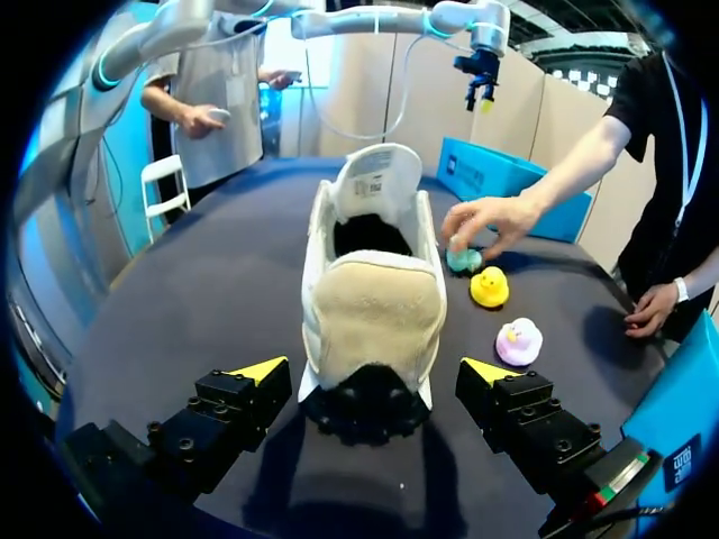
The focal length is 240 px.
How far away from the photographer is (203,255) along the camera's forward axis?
0.889 feet

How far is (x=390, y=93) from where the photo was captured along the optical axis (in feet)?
4.61

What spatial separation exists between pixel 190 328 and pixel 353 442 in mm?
185

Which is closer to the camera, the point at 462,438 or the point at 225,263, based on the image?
the point at 462,438

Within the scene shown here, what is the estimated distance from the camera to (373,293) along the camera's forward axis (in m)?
0.08

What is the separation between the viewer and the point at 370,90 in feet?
4.59

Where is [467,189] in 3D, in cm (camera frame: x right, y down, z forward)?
(21.7, -20.4, 49.9)

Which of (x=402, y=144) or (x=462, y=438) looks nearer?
(x=462, y=438)

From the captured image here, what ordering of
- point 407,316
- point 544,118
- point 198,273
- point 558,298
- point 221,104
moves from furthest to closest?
point 544,118, point 221,104, point 558,298, point 198,273, point 407,316

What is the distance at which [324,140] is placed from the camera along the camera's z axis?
1.69m

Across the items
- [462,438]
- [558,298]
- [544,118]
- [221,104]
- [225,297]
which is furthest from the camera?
[544,118]

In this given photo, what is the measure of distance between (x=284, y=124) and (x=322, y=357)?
2161mm

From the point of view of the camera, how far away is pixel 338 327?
3.44 inches

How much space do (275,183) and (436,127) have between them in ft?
5.02

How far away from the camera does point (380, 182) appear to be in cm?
16.9

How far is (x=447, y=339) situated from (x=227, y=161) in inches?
31.01

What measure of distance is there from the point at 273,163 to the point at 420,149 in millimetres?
1307

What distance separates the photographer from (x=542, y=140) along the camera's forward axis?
1532mm

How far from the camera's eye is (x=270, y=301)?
22.2 cm

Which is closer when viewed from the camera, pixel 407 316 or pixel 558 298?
pixel 407 316

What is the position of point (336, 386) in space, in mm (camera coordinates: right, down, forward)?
(-17, 49, 96)

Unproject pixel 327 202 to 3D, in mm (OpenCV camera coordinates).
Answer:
(-34, -52, 159)

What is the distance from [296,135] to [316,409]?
82.75 inches
